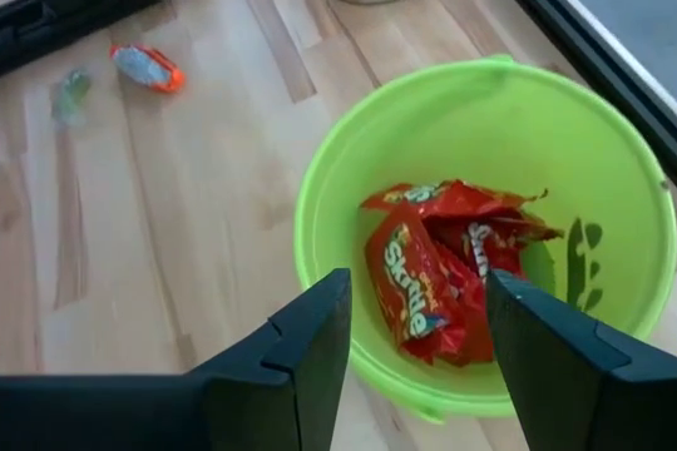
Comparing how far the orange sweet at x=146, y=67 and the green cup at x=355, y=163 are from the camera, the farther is the orange sweet.
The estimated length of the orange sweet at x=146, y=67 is 3.0 inches.
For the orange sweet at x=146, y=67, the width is 1.3 inches.
